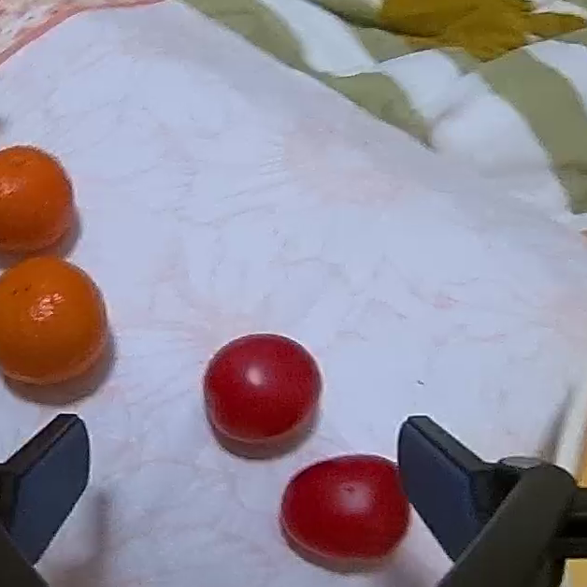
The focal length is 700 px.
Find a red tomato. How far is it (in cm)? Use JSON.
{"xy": [263, 386], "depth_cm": 18.6}
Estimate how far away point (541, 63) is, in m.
0.53
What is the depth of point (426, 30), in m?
0.61
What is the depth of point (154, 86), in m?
0.28
